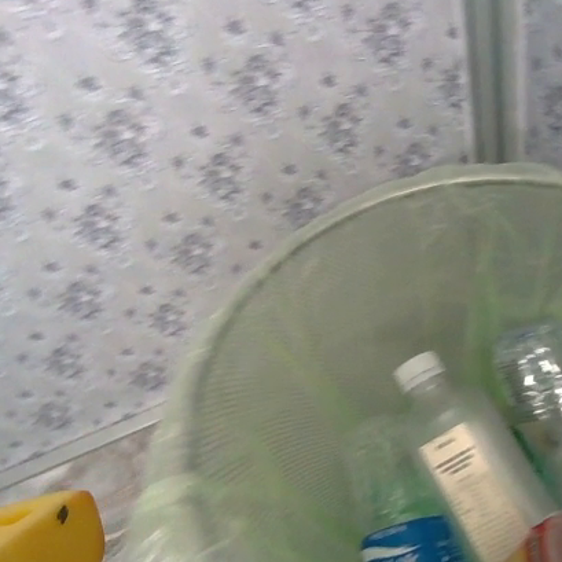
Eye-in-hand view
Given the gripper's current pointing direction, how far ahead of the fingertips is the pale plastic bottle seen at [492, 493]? 17 centimeters.
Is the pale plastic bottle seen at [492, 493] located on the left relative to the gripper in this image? No.
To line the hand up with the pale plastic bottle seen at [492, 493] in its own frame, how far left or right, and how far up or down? Right 8 centimeters; down 16 centimeters.
